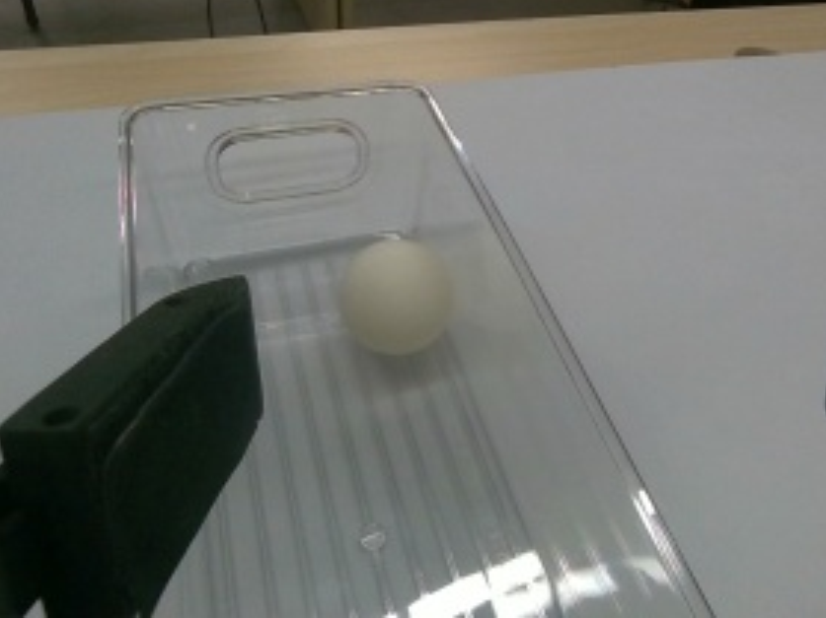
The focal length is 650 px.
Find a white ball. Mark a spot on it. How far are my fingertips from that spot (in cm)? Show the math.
Where the fingertips would meet: at (534, 306), depth: about 11.4 cm
White ball: at (398, 297), depth: about 22.0 cm
Ahead = object depth - fingertip depth = 22.0 - 11.4 = 10.6 cm
Right of the fingertips: about -3.7 cm
Down from the fingertips: about 0.4 cm
Distance = sqrt(ahead^2 + right^2 + down^2) = sqrt(10.6^2 + (-3.7)^2 + 0.4^2) = 11.2 cm
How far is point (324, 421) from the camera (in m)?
0.216
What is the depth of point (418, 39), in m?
0.432
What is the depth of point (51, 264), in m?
0.246
